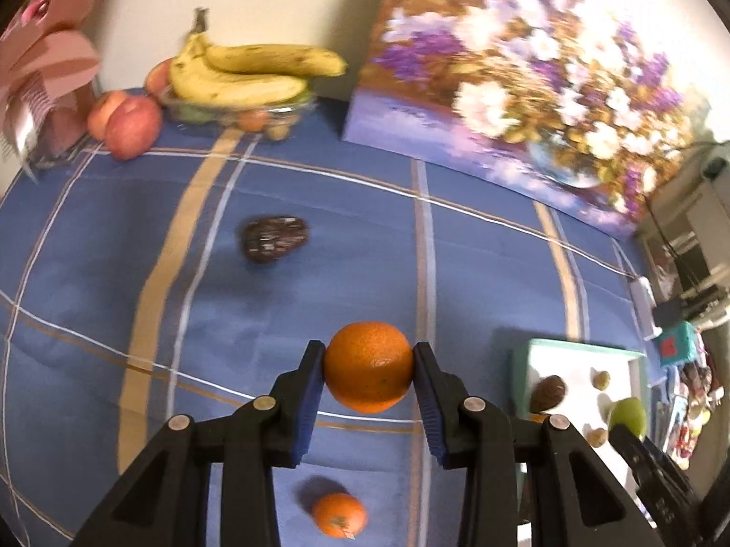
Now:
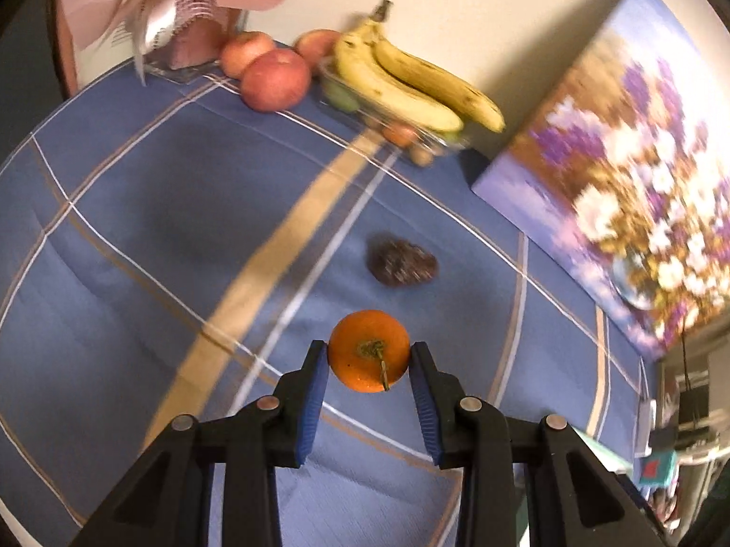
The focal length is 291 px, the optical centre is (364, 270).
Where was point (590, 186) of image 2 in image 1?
[463, 84]
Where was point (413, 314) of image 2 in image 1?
[298, 281]
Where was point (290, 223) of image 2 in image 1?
[169, 244]
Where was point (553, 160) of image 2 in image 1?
[409, 76]
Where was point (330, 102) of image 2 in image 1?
[186, 122]
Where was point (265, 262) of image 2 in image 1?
[156, 286]
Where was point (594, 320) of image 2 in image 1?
[536, 217]
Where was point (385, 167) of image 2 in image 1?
[245, 157]
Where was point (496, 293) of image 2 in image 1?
[393, 228]
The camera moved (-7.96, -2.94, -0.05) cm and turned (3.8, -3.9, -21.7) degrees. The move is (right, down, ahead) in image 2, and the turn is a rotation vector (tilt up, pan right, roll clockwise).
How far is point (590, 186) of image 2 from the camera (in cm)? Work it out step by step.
In image 1: (463, 84)
Lens distortion: too large to triangulate
Depth ≈ 26.0 cm
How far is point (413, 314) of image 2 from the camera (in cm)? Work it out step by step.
In image 1: (298, 281)
Lens distortion: small
With the camera's turn undone = (298, 281) rotated by (-3.8, 3.9, 21.7) degrees = (315, 278)
Disparity in x = 315 - 413 = -98 px
Pixels from centre = 315 - 364 = -49 px
Depth = (focal length × move right - pixels from centre × move ahead) / disparity = (291 × (-7.96) - (-49) × (-0.05)) / (-98) = (-2316.36 - 2.45) / (-98) = -2318.81 / (-98) = 23.7 cm
